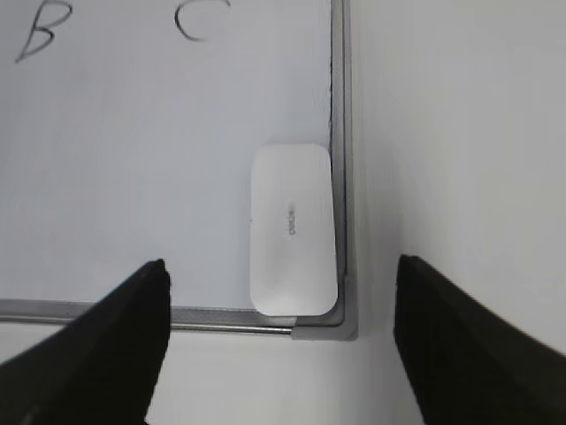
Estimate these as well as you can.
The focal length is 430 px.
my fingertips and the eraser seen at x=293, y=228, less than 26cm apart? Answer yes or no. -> yes
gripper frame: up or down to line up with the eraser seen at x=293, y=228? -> down
